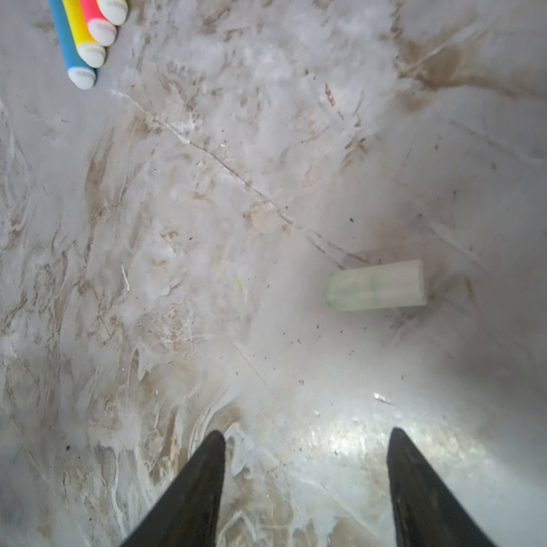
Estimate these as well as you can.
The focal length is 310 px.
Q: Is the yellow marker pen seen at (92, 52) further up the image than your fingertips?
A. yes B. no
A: A.
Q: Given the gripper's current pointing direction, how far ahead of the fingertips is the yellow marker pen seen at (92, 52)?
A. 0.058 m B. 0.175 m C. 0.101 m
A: B.
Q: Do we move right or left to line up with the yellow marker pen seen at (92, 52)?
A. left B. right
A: A.
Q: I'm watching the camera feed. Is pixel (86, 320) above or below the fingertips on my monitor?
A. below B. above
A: B.
